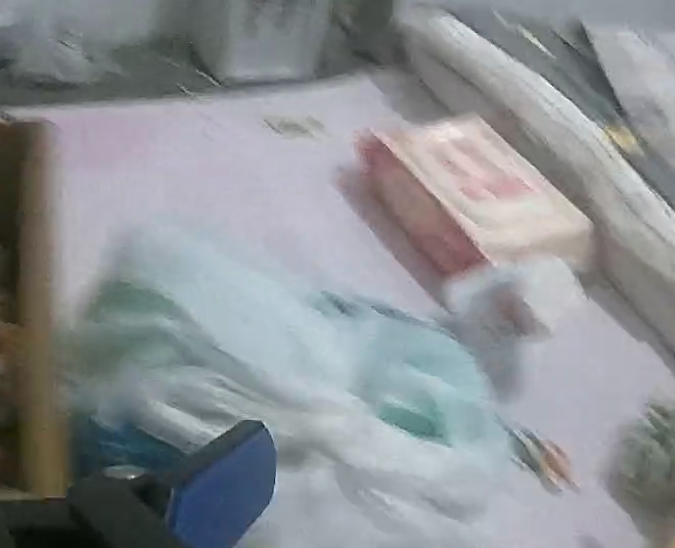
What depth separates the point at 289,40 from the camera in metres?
1.832

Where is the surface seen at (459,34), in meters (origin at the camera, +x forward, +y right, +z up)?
(0.729, 0.116, 0.239)

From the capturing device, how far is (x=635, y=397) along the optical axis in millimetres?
474

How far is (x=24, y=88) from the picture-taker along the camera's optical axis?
5.382 feet

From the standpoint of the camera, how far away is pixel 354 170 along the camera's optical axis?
2.170ft

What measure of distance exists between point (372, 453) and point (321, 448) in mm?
22

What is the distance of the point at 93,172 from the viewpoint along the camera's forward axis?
23.88 inches

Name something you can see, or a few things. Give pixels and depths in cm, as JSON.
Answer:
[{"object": "cardboard box", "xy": [37, 272], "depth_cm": 32.1}]

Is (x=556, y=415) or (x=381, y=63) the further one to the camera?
(x=381, y=63)

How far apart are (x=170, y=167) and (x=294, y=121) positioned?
0.477ft

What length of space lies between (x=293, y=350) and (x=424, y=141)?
0.333m

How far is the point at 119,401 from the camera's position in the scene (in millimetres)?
304

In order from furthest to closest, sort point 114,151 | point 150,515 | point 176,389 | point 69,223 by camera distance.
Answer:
point 114,151
point 69,223
point 176,389
point 150,515

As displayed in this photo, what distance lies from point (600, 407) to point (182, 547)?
429 millimetres

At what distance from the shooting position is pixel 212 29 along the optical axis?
181.7 centimetres

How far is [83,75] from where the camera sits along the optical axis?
66.79 inches

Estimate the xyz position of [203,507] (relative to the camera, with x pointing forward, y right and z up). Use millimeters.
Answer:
(114, -22, -36)

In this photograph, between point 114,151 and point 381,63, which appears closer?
point 114,151
